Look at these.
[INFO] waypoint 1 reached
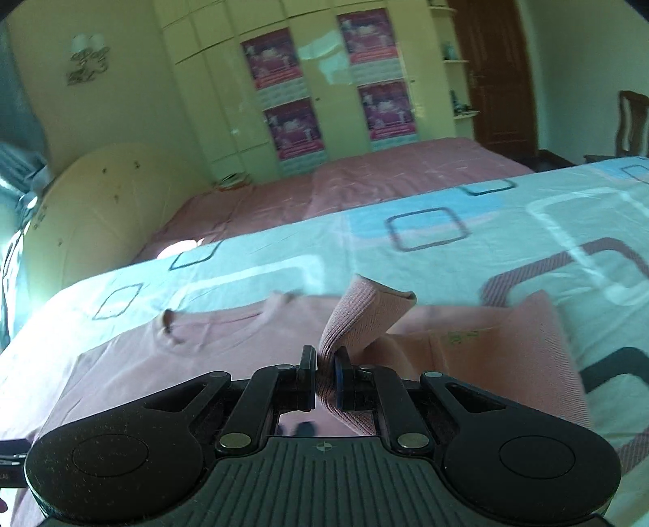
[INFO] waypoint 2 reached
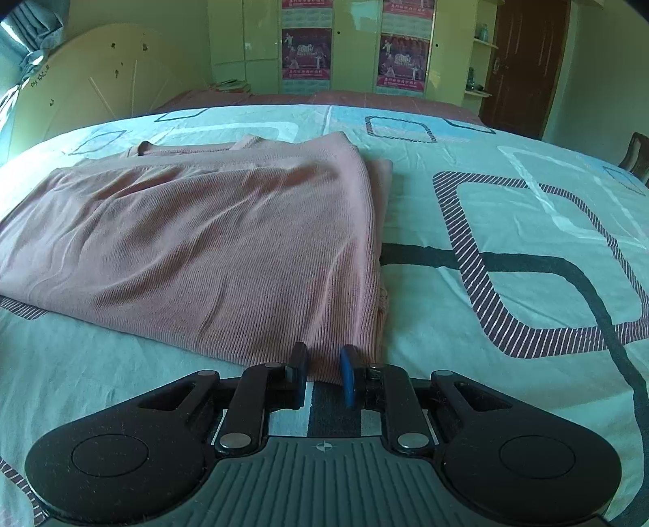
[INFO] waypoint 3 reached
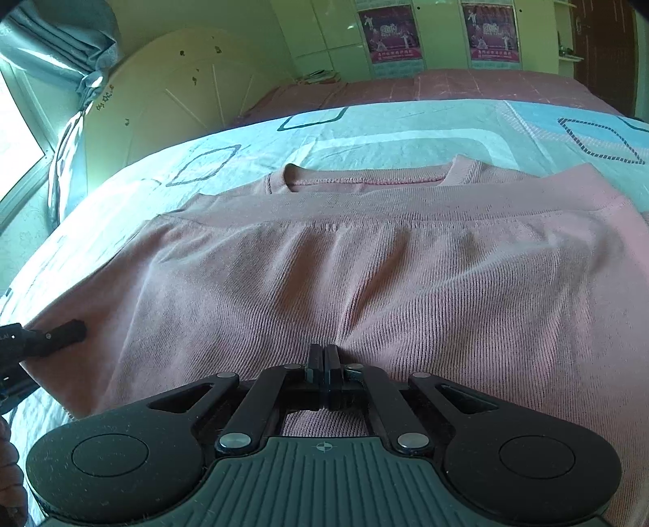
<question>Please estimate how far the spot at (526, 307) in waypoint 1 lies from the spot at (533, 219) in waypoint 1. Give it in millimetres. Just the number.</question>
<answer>205</answer>
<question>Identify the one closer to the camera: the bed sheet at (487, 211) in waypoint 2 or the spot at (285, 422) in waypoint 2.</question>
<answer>spot at (285, 422) in waypoint 2</answer>
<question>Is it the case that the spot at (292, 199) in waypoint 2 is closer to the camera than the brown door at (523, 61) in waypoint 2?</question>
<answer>yep</answer>
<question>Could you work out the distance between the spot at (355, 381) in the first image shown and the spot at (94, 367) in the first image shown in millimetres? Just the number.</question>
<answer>450</answer>
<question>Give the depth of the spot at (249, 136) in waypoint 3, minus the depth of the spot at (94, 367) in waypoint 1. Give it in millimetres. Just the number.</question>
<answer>111</answer>
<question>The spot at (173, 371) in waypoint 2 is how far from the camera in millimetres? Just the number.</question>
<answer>143</answer>
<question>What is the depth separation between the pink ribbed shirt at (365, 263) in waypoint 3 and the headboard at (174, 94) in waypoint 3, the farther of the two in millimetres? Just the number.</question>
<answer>828</answer>
